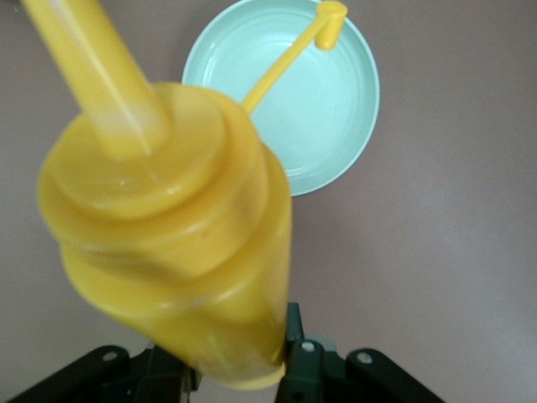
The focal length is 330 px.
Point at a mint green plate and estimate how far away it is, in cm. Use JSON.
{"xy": [315, 117], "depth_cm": 35.3}
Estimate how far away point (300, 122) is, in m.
0.355
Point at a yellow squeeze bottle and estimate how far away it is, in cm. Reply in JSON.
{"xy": [164, 199], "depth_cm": 5.7}
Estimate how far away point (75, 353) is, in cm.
51.9
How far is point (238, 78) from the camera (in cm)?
33.3
